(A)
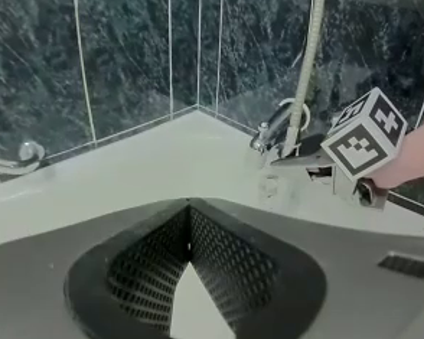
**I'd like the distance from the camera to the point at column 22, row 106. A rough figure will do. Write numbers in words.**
three hundred sixteen millimetres

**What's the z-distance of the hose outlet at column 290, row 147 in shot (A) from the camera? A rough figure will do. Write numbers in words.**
three hundred sixty-six millimetres

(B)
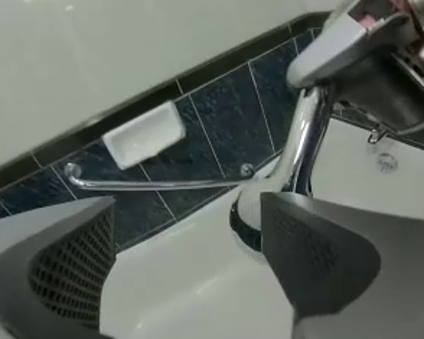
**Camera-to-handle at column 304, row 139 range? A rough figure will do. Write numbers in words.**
one hundred seventy millimetres

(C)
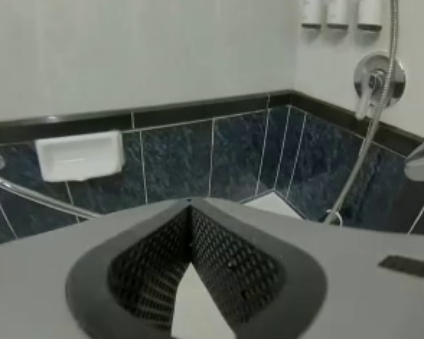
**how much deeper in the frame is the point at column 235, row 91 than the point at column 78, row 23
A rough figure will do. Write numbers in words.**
two hundred ninety-nine millimetres

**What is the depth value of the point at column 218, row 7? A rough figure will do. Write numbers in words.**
four hundred seventy-seven millimetres

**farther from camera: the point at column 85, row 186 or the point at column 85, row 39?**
the point at column 85, row 186

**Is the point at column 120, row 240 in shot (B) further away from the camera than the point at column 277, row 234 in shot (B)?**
yep

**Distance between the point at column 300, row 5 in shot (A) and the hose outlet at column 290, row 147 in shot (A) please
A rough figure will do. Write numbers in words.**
two hundred seventy-six millimetres

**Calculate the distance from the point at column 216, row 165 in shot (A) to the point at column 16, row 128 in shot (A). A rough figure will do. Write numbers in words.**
four hundred thirty-seven millimetres

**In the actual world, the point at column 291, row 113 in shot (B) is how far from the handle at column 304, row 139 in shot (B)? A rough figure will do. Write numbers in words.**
seven hundred forty-seven millimetres

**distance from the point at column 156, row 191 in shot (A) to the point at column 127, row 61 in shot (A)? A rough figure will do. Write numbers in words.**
two hundred ninety-five millimetres

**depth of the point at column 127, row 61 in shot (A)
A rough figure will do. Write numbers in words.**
four hundred twenty-four millimetres

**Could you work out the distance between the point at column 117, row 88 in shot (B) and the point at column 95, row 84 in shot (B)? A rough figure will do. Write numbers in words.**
sixty millimetres

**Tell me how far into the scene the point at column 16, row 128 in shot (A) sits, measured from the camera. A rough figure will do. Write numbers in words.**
three hundred thirty-two millimetres

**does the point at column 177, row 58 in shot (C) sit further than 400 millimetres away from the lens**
yep

